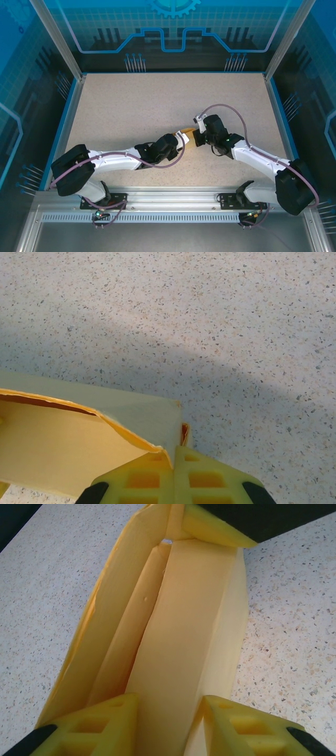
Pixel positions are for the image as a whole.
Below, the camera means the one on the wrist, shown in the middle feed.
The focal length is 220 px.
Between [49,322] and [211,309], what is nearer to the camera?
[211,309]

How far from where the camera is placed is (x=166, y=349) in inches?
9.04

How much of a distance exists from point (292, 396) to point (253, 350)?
0.057 m

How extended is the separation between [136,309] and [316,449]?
8.94 inches

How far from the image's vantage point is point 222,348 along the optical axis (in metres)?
0.221

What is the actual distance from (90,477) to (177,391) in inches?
4.97

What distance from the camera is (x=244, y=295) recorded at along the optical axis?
0.789ft

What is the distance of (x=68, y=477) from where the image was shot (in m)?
0.100

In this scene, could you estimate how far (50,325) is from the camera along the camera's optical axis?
0.262 metres

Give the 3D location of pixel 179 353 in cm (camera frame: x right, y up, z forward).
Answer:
(1.2, 2.6, 22.6)

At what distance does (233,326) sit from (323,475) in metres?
0.157

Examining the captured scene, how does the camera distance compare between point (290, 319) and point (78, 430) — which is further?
point (290, 319)

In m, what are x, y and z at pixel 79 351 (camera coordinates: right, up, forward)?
(-0.100, 0.030, 0.243)

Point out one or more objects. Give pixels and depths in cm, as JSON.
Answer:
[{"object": "card", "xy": [77, 437], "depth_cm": 10.6}]

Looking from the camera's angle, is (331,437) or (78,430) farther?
(331,437)

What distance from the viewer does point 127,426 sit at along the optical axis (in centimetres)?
7.1

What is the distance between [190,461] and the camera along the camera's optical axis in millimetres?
77

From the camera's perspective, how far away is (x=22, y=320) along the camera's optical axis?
271mm
